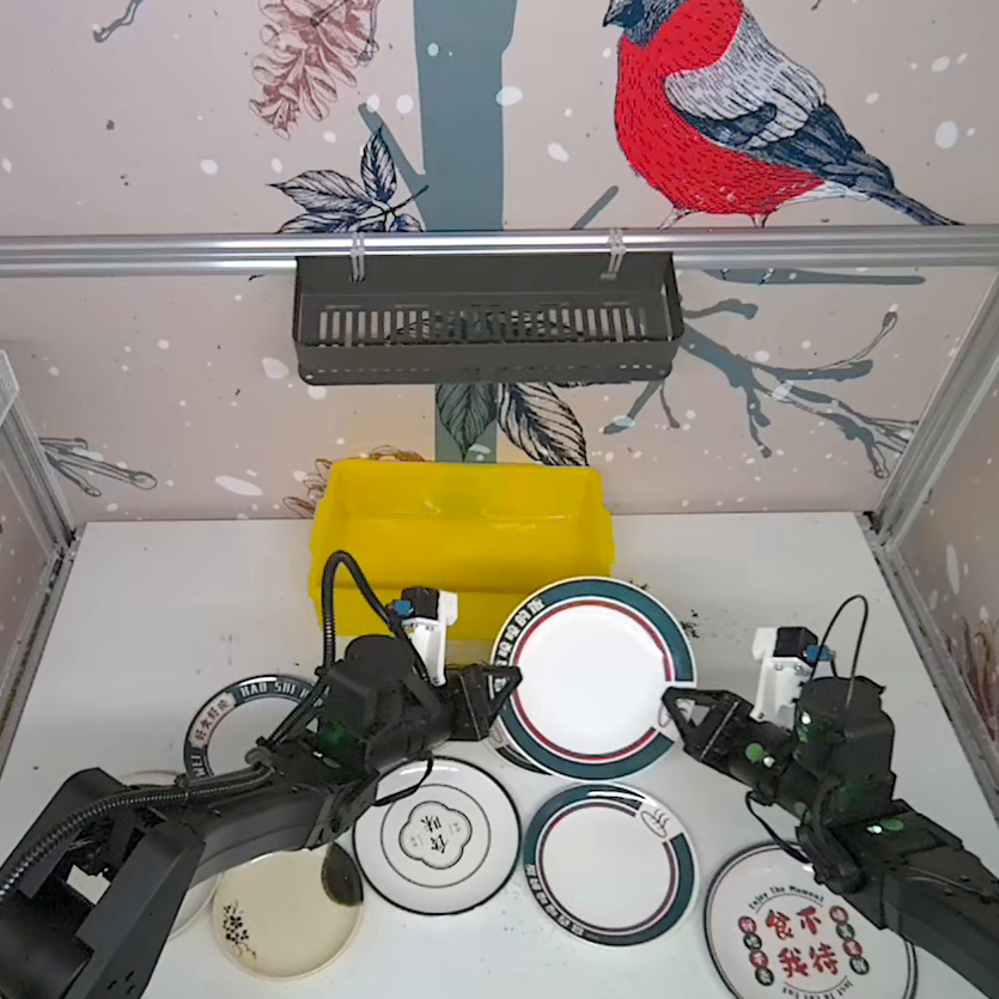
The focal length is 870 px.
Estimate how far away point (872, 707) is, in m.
0.650
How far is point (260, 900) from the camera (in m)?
0.892
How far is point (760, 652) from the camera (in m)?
0.786
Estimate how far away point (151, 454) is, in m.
1.216
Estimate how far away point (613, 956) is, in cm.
85.6
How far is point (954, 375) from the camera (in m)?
1.096
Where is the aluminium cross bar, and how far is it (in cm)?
(890, 242), 95.3 cm
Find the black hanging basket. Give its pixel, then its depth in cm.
(449, 320), 109.7 cm
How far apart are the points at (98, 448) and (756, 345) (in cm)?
88.1
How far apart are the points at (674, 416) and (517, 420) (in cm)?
21.2
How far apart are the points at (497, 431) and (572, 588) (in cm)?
40.3
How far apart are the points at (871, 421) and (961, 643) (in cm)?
31.5
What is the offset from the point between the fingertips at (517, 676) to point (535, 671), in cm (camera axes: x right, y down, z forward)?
1.8, -0.5, 0.2
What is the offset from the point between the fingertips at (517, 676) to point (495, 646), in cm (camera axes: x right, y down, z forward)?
-2.2, -3.0, -0.7
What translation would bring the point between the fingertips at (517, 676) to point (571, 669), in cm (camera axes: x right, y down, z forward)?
5.4, -0.7, 0.3
